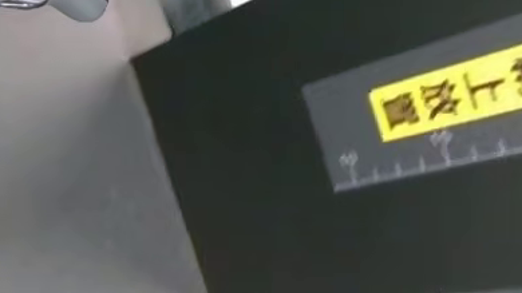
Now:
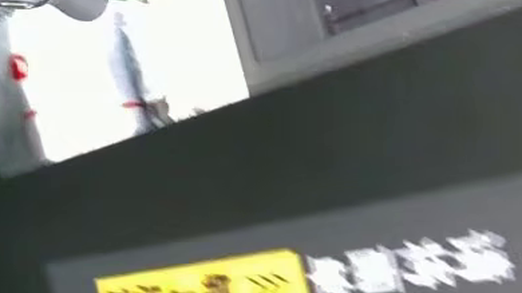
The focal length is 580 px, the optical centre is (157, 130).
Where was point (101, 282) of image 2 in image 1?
[374, 92]
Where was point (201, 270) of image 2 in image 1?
[511, 54]
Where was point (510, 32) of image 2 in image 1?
out of view
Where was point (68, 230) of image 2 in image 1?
[331, 45]
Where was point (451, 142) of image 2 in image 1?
out of view
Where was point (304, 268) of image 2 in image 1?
out of view
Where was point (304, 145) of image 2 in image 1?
out of view
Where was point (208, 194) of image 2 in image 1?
out of view
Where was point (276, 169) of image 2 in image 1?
out of view
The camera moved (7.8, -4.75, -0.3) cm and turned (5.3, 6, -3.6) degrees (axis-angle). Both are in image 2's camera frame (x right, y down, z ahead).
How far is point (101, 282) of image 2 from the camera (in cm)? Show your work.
In image 1: (374, 92)
Lens distortion: small
With the camera's turn undone = (374, 92) rotated by (-5.3, -6, 3.6) degrees = (307, 157)
Parallax in x = 307 − 101 = 206 px
Pixels from centre = 307 − 157 = 150 px
Depth = (focal length × move right − pixels from centre × move ahead) ÷ parallax = (580 × 7.8 − 150 × (-0.3)) ÷ 206 = (4524 − (-45)) ÷ 206 = 4569 ÷ 206 = 22.2 cm
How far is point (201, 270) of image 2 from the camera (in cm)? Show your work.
In image 1: (511, 54)
Lens distortion: small
With the camera's turn undone = (511, 54) rotated by (-5.3, -6, 3.6) degrees = (433, 130)
Parallax in x = 433 − 201 = 232 px
Pixels from centre = 433 − 157 = 276 px
Depth = (focal length × move right − pixels from centre × move ahead) ÷ parallax = (580 × 7.8 − 276 × (-0.3)) ÷ 232 = (4524 − (-82.8)) ÷ 232 = 4606.8 ÷ 232 = 19.9 cm
